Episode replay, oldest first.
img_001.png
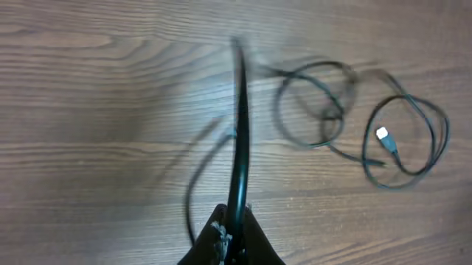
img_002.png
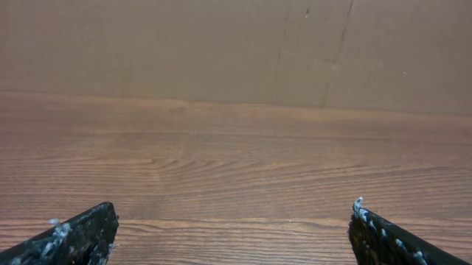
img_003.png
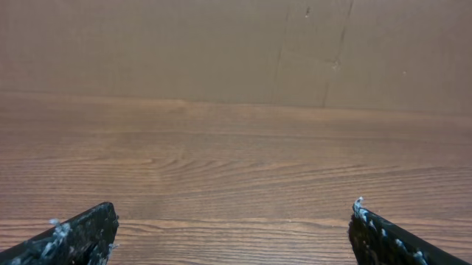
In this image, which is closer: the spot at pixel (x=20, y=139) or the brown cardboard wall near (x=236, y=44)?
The spot at pixel (x=20, y=139).
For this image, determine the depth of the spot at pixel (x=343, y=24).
0.557 meters.
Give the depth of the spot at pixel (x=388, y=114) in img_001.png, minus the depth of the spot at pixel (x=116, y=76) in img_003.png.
-0.210 meters.
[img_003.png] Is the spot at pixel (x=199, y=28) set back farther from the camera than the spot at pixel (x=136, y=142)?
Yes.
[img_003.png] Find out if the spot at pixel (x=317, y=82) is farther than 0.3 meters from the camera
Yes.
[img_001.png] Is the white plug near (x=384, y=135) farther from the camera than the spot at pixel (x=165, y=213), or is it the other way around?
The white plug near (x=384, y=135).
